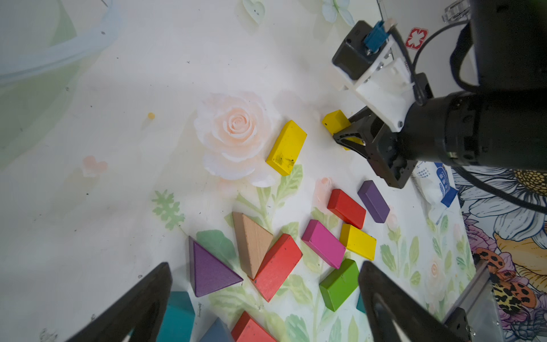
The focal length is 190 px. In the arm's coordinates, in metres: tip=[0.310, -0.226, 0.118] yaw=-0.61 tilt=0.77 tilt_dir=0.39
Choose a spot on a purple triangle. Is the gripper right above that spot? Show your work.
Purple triangle: pixel (210, 272)
Spot straight below the gripper: (215, 235)
Gap right in the image ≈ -0.010 m
Gap up in the image ≈ -0.022 m
Image right, in the arm's axes = (cos(yaw), sin(yaw)) = (cos(-0.61), sin(-0.61)) = (0.820, -0.573)
Image up, in the arm's axes = (-sin(yaw), cos(yaw)) = (0.573, 0.820)
Move = gap right * image right + gap up * image up = -0.010 * (0.820, -0.573) + (-0.022) * (0.573, 0.820) = (-0.021, -0.012) m
New position = tip + move = (0.310, -0.226) + (-0.021, -0.012) = (0.289, -0.238) m
Length of the move = sqrt((-0.021)^2 + (-0.012)^2) = 0.024 m
Lined up (within 0.02 m)? 0.024 >= 0.02, so no
